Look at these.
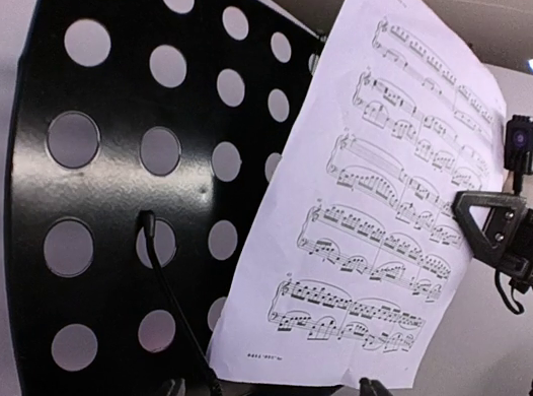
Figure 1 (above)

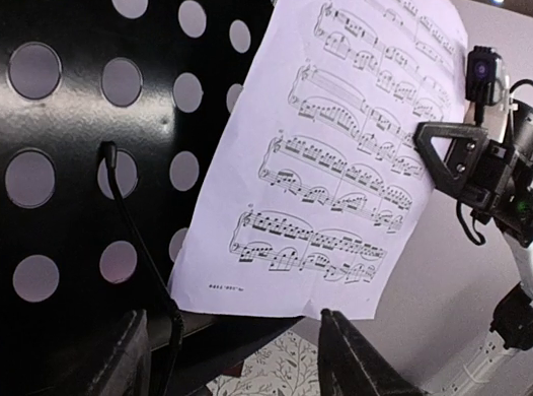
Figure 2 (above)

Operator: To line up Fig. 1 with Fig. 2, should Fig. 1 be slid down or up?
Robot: up
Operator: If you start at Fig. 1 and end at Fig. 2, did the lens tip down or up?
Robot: down
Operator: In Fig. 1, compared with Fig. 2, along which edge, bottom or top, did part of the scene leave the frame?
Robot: bottom
